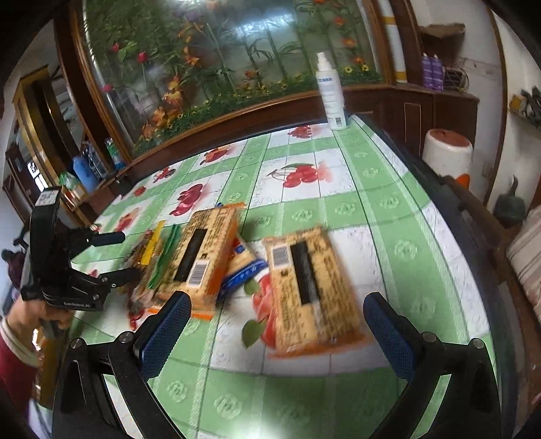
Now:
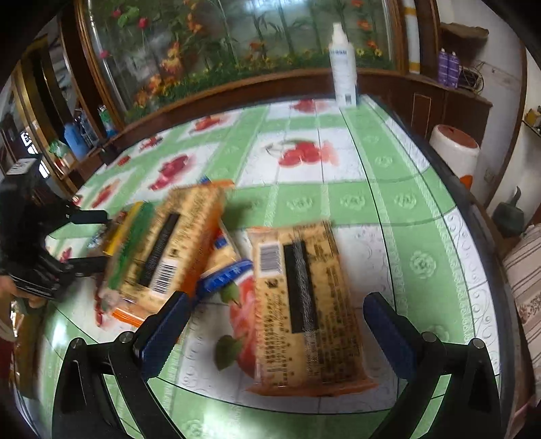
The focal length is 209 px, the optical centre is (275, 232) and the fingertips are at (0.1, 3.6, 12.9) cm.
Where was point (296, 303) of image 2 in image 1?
[303, 284]
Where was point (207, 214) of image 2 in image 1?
[227, 227]
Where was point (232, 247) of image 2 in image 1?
[249, 251]
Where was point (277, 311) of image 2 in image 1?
[289, 292]
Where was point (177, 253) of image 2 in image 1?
[207, 256]
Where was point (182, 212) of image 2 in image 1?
[207, 228]
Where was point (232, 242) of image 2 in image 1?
[249, 248]
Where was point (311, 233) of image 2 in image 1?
[311, 235]
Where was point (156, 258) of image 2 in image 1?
[190, 261]
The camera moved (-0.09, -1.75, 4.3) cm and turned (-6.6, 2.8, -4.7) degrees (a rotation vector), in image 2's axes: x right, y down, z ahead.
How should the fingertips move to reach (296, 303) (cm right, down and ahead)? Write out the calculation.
Match in image 1: (303, 284)
Lens distortion: small
Without the rotation = (303, 284) rotated by (6.6, -2.8, 4.7) degrees = (289, 261)
Disparity in y = 261 − 303 = -42 px
Pixels from centre = 261 − 232 = 29 px
Depth = (focal length × move down − pixels from centre × move ahead) ÷ disparity = (209 × (-1.75) − 29 × 4.3) ÷ (-42) = (-365.75 − 124.7) ÷ (-42) = -490.45 ÷ (-42) = 11.7 cm
Right of the camera = (x − centre x) × depth ÷ focal length = (296 − 275) × 11.7 ÷ 209 = 1.2 cm
Down from the camera = (y − centre y) × depth ÷ focal length = (303 − 232) × 11.7 ÷ 209 = 4.0 cm
Offset = (right, down, depth) − fingertips = (1.2, 4.0, 11.7) − (0.1, 3.6, 12.9) = (1.1, 0.4, -1.2) cm
Is that point where the fingertips would close? yes
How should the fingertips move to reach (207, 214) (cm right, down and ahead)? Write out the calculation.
Match in image 1: (227, 227)
Lens distortion: small
Without the rotation = (227, 227) rotated by (6.6, -2.8, 4.7) degrees = (217, 198)
Disparity in y = 198 − 214 = -16 px
Pixels from centre = 198 − 232 = -34 px
Depth = (focal length × move down − pixels from centre × move ahead) ÷ disparity = (209 × (-1.75) − (-34) × 4.3) ÷ (-16) = (-365.75 − (-146.2)) ÷ (-16) = -219.55 ÷ (-16) = 13.7 cm
Right of the camera ≈ -4.7 cm
Down from the camera ≈ -1.2 cm
Offset = (right, down, depth) − fingertips = (-4.7, -1.2, 13.7) − (0.1, 3.6, 12.9) = (-4.8, -4.8, 0.8) cm
Is that point where the fingertips would close? no
